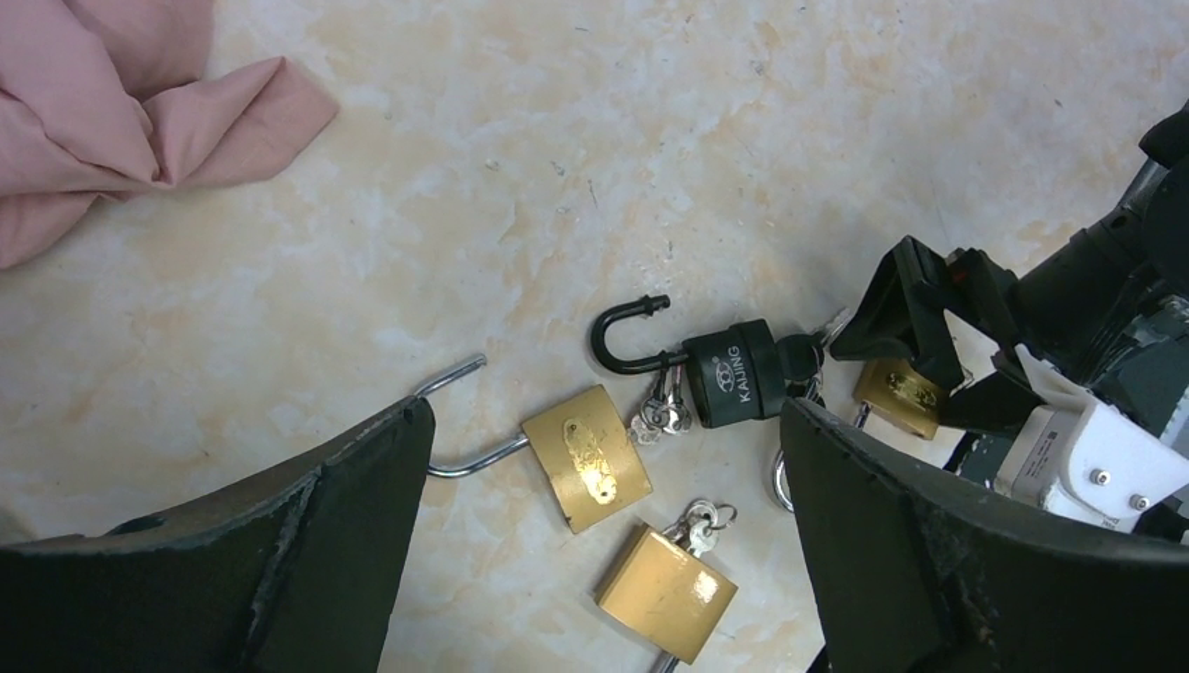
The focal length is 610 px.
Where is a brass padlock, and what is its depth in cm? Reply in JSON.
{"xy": [906, 398], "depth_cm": 36.9}
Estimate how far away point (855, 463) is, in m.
0.104
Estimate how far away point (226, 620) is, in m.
0.069
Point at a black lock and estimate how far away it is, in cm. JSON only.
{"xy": [741, 365], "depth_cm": 33.8}
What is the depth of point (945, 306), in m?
0.298
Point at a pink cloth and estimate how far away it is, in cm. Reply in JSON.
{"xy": [117, 129], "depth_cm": 24.7}
